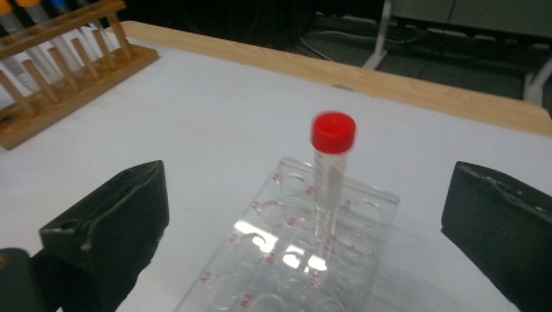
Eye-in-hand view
Depth-wise, which is further back, the spot at pixel (259, 295) or the spot at pixel (323, 81)? I'd go with the spot at pixel (323, 81).
What is the distance between the camera and the spot at pixel (44, 72)? 36.0 cm, roughly.
which is nearer, the spot at pixel (246, 155) or the spot at pixel (51, 269) The spot at pixel (51, 269) is nearer the lens.
Under 10 cm from the camera, the spot at pixel (525, 287)? Reply YES or NO. YES
Now find how far the spot at pixel (44, 72) is from the spot at pixel (525, 287). About 48.1 cm apart.
What's the camera depth reading for the spot at pixel (87, 92)? Roughly 37.8 cm from the viewpoint.
How far off is the spot at pixel (246, 155) from the spot at pixel (87, 92)? Around 25.0 cm, point to point.
